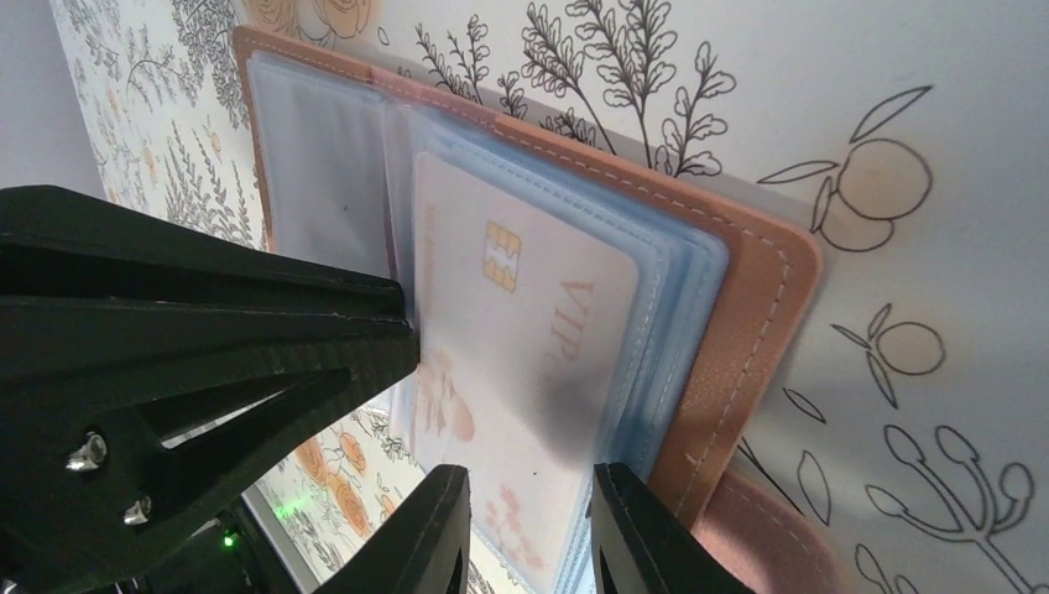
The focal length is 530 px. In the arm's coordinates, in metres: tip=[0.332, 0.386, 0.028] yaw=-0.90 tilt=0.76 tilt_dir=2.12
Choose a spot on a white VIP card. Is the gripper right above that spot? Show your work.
White VIP card: pixel (526, 285)
Spot straight below the gripper: (566, 470)
Offset right in the image ≈ -0.008 m
Offset up in the image ≈ 0.036 m
Image right, in the arm's axes = (cos(yaw), sin(yaw)) = (cos(-0.90), sin(-0.90)) = (0.622, -0.783)
Image up, in the arm's axes = (-sin(yaw), cos(yaw)) = (0.783, 0.622)
Move = offset right × image right + offset up × image up = -0.008 × (0.622, -0.783) + 0.036 × (0.783, 0.622) = (0.023, 0.029) m
Target = tip + move = (0.332, 0.386) + (0.023, 0.029) = (0.355, 0.415) m
Distance to move = √(0.023² + 0.029²) = 0.037 m
Lined up (within 0.02 m)? 0.037 ≥ 0.02, so no
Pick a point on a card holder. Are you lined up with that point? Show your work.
Card holder: pixel (348, 123)
Spot straight below the gripper: (566, 470)
Offset right in the image ≈ -0.066 m
Offset up in the image ≈ 0.063 m
Image right, in the arm's axes = (cos(yaw), sin(yaw)) = (cos(-0.90), sin(-0.90)) = (0.622, -0.783)
Image up, in the arm's axes = (-sin(yaw), cos(yaw)) = (0.783, 0.622)
Move = offset right × image right + offset up × image up = -0.066 × (0.622, -0.783) + 0.063 × (0.783, 0.622) = (0.008, 0.091) m
Target = tip + move = (0.332, 0.386) + (0.008, 0.091) = (0.340, 0.477) m
Distance to move = √(0.008² + 0.091²) = 0.091 m
Lined up (within 0.02 m)? 0.091 ≥ 0.02, so no
